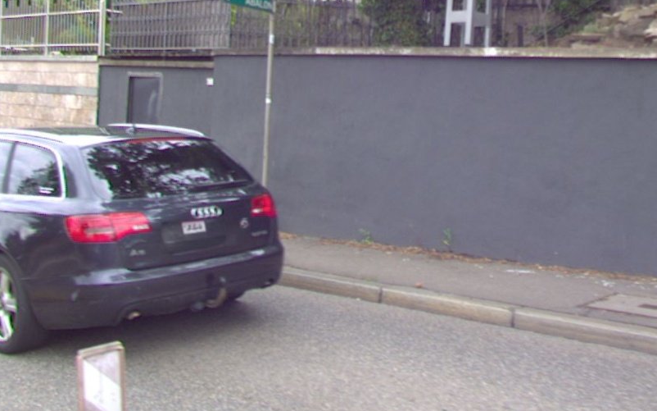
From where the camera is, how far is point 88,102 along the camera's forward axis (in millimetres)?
15078

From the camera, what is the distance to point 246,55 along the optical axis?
1014cm

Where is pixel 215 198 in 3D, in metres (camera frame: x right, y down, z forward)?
(-0.66, -0.05, 5.03)

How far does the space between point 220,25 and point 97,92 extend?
349cm

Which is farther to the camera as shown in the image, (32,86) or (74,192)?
(32,86)

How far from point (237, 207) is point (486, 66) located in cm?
345

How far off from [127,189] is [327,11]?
320 inches

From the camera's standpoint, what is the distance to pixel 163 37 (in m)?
13.7

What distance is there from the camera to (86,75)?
49.3 feet

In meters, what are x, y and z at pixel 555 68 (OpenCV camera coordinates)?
(2.01, -1.18, 7.01)

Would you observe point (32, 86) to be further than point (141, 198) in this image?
Yes

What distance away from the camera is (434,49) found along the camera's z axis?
313 inches

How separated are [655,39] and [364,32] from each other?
19.3ft

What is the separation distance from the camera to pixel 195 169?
6.10 metres

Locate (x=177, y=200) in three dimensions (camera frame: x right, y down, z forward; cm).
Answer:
(-98, -4, 555)

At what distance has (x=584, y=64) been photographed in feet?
22.4

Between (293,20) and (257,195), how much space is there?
302 inches

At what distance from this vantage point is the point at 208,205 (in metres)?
4.98

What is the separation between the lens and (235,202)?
6067 mm

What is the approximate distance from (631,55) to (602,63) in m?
0.25
